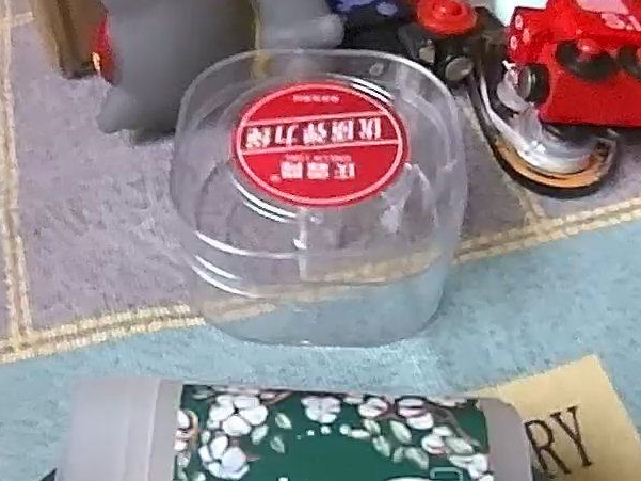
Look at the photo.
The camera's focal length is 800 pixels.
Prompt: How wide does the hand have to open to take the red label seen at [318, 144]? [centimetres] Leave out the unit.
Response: 4.4

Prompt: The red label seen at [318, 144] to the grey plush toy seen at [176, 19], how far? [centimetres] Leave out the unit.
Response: 6.2

